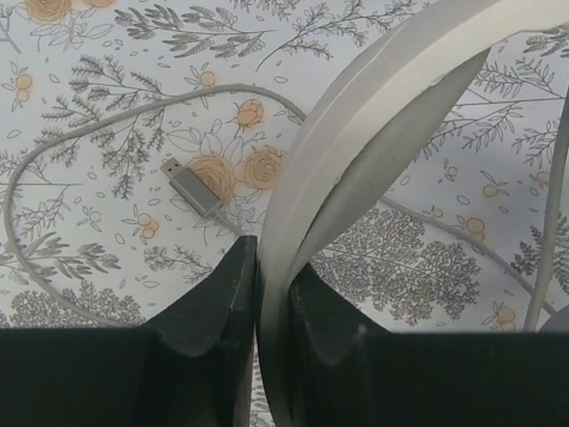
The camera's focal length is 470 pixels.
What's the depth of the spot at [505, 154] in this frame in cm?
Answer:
30.1 cm.
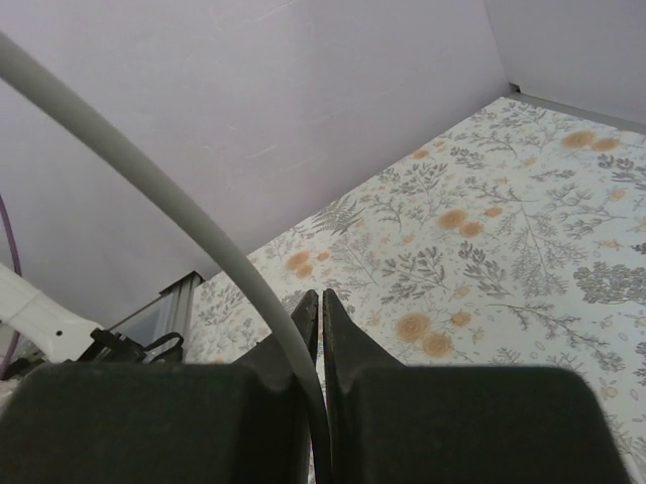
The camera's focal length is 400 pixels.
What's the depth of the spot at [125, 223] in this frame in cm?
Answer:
76.4 cm.
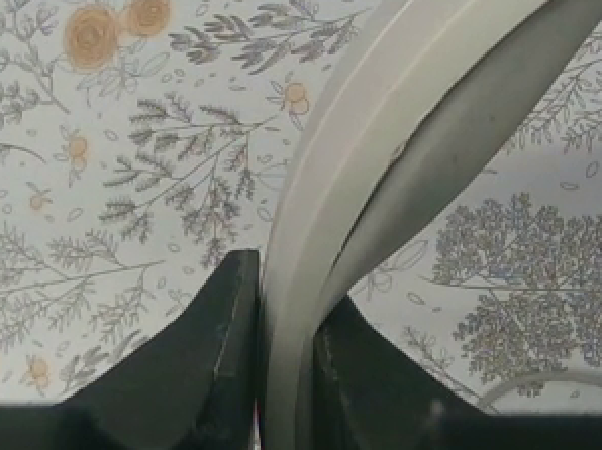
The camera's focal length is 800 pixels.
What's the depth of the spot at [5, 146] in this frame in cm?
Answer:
48.1 cm.
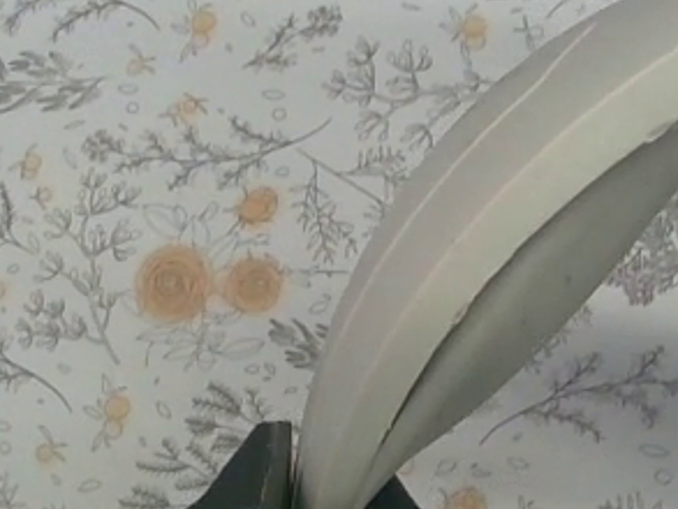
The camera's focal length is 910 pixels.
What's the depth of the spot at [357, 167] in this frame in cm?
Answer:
44.0 cm.
